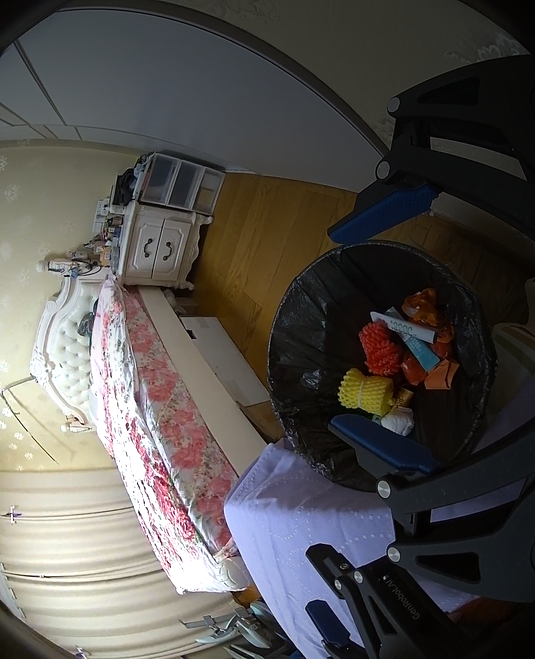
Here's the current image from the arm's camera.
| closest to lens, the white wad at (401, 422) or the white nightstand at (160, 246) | The white wad |
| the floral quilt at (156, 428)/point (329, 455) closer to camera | Point (329, 455) |
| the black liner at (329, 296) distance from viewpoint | 29 cm |
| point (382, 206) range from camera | 7 cm |
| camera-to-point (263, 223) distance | 120 cm |
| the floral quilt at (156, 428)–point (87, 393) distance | 189 cm |
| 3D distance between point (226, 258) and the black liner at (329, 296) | 125 cm |
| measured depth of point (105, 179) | 131 cm |
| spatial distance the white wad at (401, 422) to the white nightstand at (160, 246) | 158 cm |
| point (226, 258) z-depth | 144 cm |
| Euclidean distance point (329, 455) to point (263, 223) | 116 cm |
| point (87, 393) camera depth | 197 cm |
